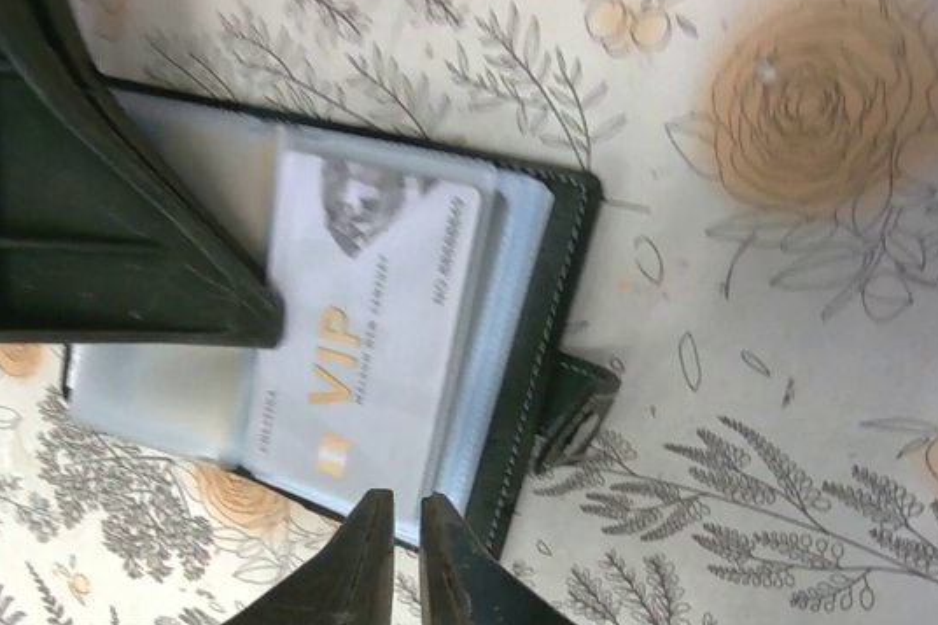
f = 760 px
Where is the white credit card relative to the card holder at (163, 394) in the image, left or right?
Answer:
right
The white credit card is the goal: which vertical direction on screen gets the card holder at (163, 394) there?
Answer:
up
